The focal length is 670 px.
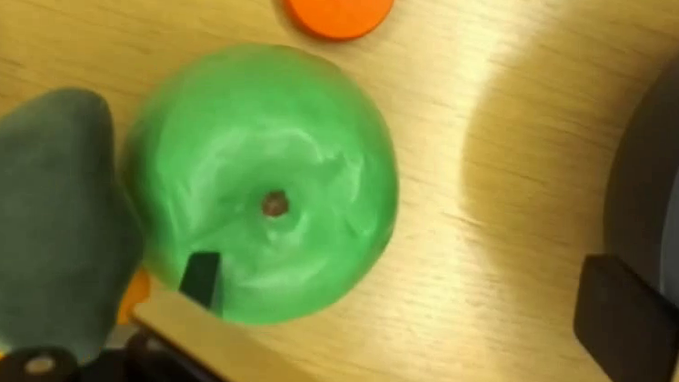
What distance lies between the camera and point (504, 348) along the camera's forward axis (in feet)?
0.839

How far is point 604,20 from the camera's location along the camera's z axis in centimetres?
23.9

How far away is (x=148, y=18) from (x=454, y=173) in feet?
0.383

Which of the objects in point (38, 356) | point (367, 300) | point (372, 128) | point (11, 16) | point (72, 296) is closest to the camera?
point (38, 356)

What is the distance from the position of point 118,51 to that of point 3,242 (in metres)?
0.090

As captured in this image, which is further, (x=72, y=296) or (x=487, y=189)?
(x=487, y=189)

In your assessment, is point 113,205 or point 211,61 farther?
point 211,61

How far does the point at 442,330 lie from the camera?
0.819 ft

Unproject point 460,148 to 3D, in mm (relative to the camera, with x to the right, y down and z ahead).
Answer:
(42, -15, 238)

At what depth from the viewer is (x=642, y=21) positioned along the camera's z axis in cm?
24.1

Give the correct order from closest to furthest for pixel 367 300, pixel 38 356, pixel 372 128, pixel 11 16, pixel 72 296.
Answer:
pixel 38 356, pixel 72 296, pixel 372 128, pixel 11 16, pixel 367 300

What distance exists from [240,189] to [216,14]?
0.273ft

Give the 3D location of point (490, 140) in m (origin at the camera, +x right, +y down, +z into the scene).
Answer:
(0.052, -0.018, 0.239)

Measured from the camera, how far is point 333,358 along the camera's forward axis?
243 mm

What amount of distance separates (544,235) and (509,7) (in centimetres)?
8.2

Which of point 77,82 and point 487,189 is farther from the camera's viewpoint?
point 487,189

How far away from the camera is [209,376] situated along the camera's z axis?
3.70 inches

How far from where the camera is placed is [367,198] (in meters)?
0.163

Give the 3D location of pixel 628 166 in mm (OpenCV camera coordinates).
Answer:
(86, -7, 210)

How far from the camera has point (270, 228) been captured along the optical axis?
15.9 centimetres

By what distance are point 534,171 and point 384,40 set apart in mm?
72

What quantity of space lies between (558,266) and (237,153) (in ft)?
0.485

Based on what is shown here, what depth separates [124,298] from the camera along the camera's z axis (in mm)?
166
